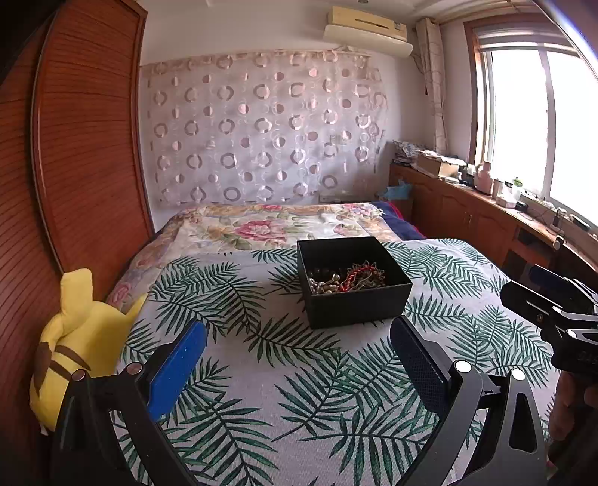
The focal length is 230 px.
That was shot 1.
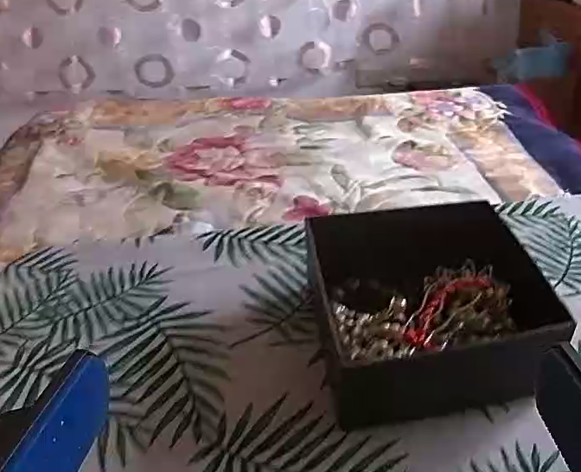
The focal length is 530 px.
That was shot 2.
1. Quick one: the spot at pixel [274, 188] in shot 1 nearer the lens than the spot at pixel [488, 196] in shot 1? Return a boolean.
false
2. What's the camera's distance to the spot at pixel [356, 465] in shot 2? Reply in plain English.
About 0.25 meters.
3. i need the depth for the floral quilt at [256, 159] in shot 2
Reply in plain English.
1.19 meters or so.
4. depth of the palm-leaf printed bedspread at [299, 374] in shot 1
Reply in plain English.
Roughly 0.22 meters from the viewpoint.
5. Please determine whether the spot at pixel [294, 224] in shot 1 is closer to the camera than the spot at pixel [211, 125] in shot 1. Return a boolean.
true
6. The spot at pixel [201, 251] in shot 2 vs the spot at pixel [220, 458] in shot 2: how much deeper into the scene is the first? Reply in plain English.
The gap is 0.15 meters.
